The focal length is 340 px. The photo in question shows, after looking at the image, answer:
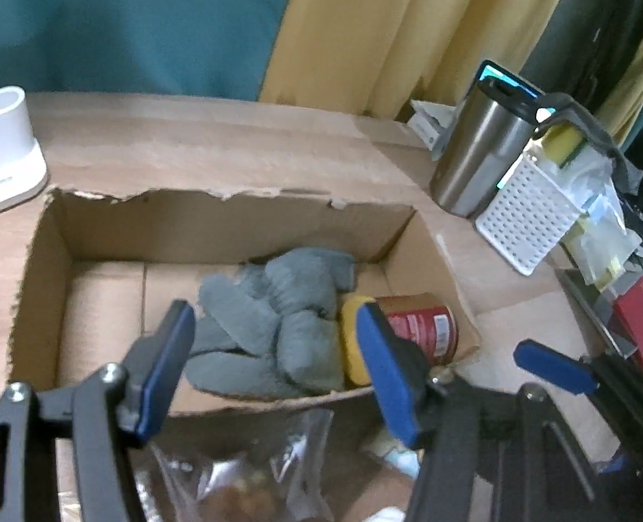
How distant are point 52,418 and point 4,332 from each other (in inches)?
6.39

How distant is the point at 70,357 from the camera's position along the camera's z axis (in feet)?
0.511

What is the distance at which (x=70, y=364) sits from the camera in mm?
153

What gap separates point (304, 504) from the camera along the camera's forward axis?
0.455 feet

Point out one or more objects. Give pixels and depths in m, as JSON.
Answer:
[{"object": "steel tumbler", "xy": [477, 159], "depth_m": 0.334}, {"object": "red can", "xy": [417, 325], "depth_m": 0.194}, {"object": "open cardboard box", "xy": [44, 287], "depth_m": 0.140}]

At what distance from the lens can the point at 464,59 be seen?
453 millimetres

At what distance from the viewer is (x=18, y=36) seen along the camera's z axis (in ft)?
0.677

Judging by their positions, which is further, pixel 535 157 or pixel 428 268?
pixel 535 157

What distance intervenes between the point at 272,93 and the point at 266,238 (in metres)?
0.287

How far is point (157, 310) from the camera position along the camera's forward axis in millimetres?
199

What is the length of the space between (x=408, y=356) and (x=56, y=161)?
33.7 centimetres

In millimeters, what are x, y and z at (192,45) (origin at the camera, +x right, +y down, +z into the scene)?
(-148, -257, 321)

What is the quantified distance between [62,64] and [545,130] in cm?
59.0

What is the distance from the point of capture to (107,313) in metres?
0.183

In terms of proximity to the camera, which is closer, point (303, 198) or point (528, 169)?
point (303, 198)

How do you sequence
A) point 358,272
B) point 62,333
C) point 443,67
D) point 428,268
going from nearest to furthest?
1. point 62,333
2. point 428,268
3. point 358,272
4. point 443,67

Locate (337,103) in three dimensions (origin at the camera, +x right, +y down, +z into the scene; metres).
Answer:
(0.028, -0.229, 0.457)

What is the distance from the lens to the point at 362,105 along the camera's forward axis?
0.474m
